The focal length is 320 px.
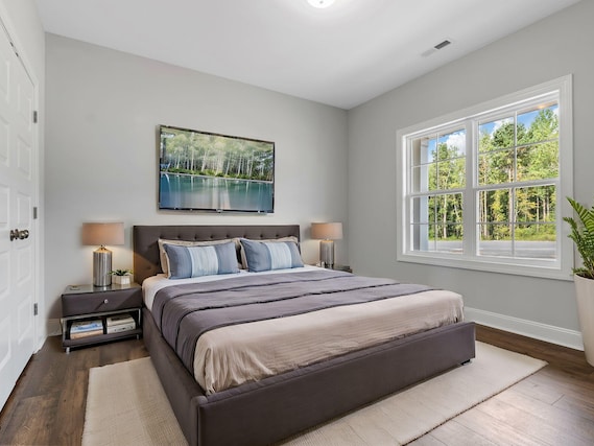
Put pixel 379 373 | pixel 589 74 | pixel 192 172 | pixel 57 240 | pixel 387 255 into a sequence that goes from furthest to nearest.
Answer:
pixel 387 255, pixel 192 172, pixel 57 240, pixel 589 74, pixel 379 373

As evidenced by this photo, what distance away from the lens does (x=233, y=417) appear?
1.42 metres

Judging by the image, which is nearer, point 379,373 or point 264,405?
point 264,405

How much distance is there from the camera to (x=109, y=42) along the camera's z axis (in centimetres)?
327

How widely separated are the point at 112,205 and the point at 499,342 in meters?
4.02

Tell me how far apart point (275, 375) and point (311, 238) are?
126 inches

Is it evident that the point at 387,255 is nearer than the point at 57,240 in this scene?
No

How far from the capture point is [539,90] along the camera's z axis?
2.94m

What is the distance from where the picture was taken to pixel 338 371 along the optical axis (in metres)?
1.73

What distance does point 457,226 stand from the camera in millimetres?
3758

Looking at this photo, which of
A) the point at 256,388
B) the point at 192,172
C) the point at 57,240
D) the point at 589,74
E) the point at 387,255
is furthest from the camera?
the point at 387,255

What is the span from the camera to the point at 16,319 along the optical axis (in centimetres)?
215

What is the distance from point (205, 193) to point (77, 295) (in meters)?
1.66

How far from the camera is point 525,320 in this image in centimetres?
307

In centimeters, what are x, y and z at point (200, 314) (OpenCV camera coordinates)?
(-55, 53, 186)

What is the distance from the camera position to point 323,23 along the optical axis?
2937mm

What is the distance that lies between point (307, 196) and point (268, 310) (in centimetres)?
298

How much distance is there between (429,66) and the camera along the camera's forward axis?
3739mm

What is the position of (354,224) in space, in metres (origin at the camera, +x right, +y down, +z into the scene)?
(0.91, 0.02, 5.06)

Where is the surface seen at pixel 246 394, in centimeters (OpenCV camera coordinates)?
(-23, 78, 146)

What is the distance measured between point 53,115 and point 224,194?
1.83 metres

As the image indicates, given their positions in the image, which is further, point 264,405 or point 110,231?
point 110,231

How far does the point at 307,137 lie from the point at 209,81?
5.07 ft
